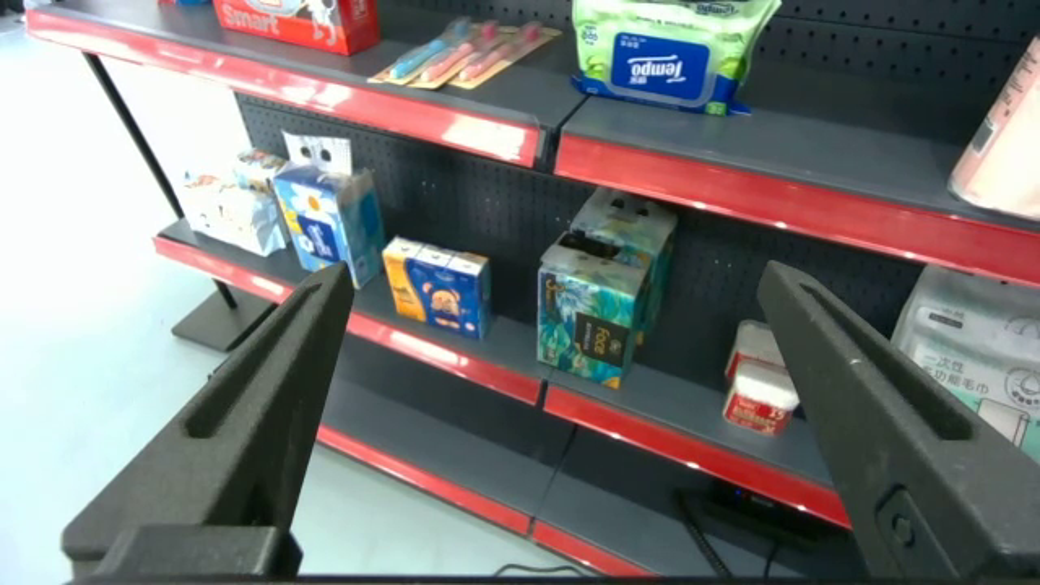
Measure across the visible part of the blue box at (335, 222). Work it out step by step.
Actual size ≈ 15.7 cm
Opposite edges: (290, 232), (379, 214)
Size in the image = √((379 - 290)² + (232 - 214)²) = 91 px
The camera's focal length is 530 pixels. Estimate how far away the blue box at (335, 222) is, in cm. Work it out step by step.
Distance from the camera = focal length × actual size / size in the image = 530 × 15.7 / 91 = 91.4 cm
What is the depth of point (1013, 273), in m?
0.41
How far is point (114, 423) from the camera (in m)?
1.32
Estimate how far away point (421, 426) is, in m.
1.16
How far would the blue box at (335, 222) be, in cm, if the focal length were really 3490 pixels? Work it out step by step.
Distance from the camera = focal length × actual size / size in the image = 3490 × 15.7 / 91 = 602.1 cm
